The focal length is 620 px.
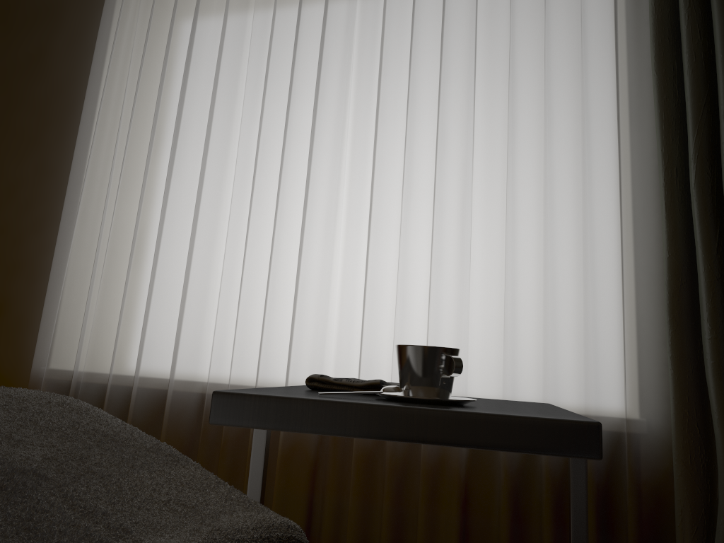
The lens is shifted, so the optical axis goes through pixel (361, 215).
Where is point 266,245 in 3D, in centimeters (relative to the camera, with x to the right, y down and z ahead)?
(-33, 10, 214)

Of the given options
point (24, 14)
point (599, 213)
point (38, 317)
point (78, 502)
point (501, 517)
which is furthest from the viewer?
point (24, 14)

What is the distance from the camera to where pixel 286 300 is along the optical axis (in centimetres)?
207

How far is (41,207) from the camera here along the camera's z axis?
8.56 feet

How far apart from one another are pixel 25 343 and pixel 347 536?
1.50 meters

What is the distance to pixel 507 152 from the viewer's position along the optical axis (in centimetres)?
192

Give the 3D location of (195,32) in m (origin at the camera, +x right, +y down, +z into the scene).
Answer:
(-0.65, -0.72, 2.45)

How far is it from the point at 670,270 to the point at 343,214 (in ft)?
3.28

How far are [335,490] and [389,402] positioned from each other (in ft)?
3.85

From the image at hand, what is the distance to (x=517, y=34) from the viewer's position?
2.03 m

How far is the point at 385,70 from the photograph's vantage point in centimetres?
214

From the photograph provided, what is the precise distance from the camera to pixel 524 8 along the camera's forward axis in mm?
2059

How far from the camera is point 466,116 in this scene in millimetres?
2003

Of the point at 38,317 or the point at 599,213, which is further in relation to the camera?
the point at 38,317

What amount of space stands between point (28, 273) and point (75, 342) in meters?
0.44

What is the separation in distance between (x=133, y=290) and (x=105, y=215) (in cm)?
34

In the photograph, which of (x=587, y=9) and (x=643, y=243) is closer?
(x=643, y=243)

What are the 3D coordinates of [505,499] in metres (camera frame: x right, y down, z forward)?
(0.38, 0.76, 1.68)

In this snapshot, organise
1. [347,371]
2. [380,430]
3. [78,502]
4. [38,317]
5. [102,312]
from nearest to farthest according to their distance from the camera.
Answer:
[78,502]
[380,430]
[347,371]
[102,312]
[38,317]

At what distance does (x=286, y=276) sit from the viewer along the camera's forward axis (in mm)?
2088

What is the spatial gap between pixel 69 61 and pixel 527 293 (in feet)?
7.24

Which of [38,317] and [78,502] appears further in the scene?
[38,317]

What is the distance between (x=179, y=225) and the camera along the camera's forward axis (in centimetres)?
227
